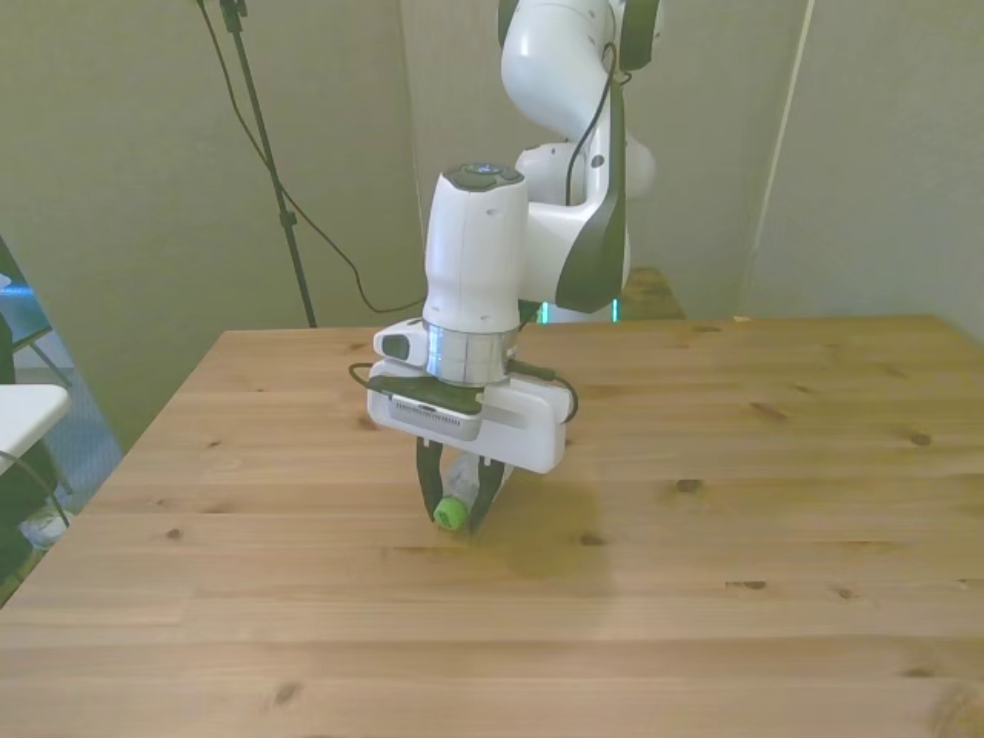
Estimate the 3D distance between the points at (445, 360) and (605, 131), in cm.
28.3
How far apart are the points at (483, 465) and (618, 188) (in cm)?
29.5
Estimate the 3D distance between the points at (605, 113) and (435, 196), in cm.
22.1
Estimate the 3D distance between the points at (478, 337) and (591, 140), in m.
0.25
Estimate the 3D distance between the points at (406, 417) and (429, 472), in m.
0.06
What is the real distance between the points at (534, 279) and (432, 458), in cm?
20.6
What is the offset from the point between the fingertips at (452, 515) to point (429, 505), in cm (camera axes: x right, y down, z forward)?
-2.4, -1.2, -0.1
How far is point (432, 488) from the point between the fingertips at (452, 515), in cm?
3.7
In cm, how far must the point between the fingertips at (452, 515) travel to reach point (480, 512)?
4.4
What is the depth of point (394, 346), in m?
0.56
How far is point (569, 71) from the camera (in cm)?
60.7
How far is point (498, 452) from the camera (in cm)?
55.8
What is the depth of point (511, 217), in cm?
48.3
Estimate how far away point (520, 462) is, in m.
0.55
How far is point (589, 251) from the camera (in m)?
0.54
